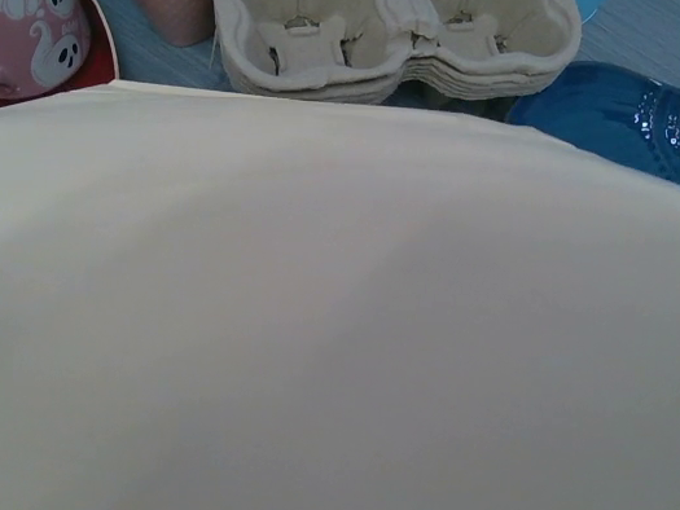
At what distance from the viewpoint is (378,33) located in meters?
0.295

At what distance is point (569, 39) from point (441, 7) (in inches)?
3.39

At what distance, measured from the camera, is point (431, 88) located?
1.101ft

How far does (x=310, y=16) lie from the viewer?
1.055 ft

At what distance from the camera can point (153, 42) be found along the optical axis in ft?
1.095

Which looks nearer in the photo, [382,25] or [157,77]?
[382,25]

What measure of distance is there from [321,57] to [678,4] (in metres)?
0.314

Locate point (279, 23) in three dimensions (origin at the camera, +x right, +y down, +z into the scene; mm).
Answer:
(-38, -144, 321)

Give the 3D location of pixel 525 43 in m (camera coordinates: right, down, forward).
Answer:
(0.120, -0.137, 0.330)

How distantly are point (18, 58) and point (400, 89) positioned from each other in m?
0.225

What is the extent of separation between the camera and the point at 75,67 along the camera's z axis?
0.307 meters

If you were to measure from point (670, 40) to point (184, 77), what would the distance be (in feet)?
1.223

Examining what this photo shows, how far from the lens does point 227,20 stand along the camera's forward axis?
270 mm

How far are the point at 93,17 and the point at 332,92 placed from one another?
0.524ft

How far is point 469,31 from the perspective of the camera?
34.8cm

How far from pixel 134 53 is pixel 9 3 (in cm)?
8.6

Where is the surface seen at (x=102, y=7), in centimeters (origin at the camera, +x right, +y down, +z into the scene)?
(-15.6, -16.3, 33.8)

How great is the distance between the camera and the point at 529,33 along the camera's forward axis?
32.7 cm

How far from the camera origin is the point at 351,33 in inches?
12.53
